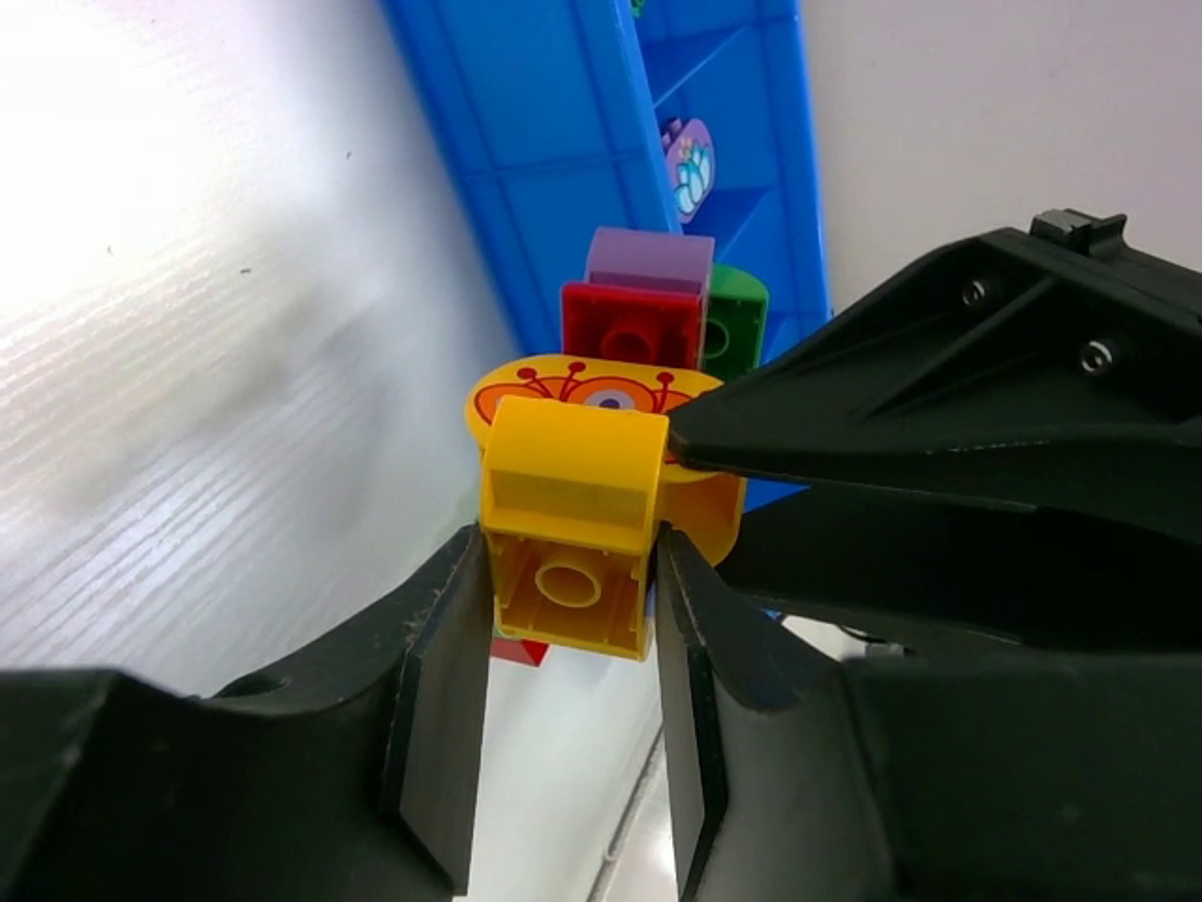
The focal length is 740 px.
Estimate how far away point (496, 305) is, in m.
0.301
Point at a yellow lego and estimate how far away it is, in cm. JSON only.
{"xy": [583, 483], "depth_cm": 13.1}
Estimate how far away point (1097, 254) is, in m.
0.151
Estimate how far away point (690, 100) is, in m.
0.397
